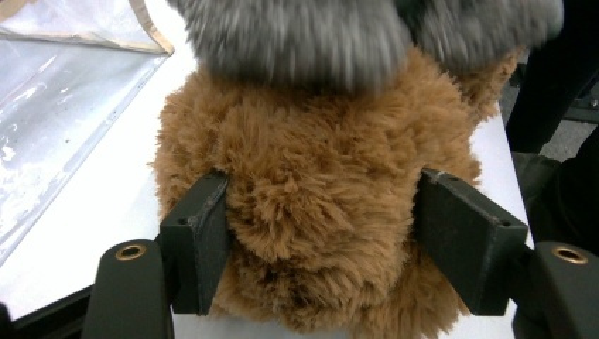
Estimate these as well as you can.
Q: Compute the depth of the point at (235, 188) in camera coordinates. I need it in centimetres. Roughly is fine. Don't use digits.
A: Nine centimetres.
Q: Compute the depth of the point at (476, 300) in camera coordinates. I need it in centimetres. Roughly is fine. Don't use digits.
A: Seven centimetres.
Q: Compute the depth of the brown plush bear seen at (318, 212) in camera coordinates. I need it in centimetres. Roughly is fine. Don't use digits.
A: Ten centimetres.
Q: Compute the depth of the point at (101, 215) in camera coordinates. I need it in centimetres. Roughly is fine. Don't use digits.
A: Twenty centimetres.
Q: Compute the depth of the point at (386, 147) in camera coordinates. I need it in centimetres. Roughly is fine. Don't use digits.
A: Ten centimetres.
